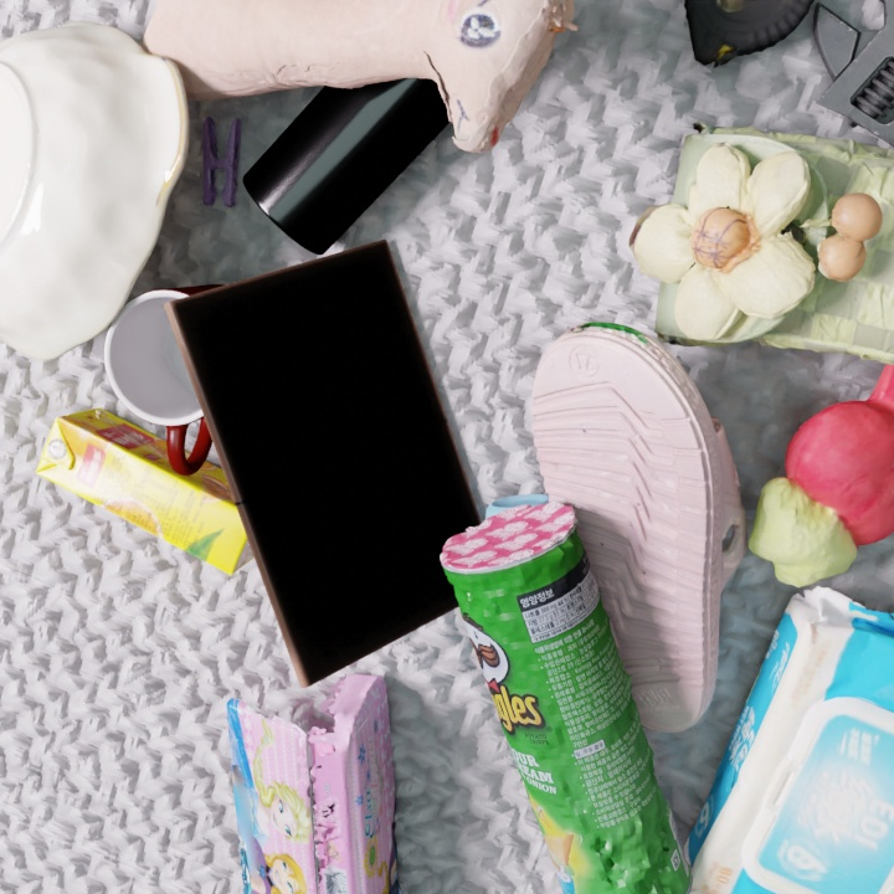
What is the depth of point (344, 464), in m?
0.61
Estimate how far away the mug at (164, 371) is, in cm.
64.6
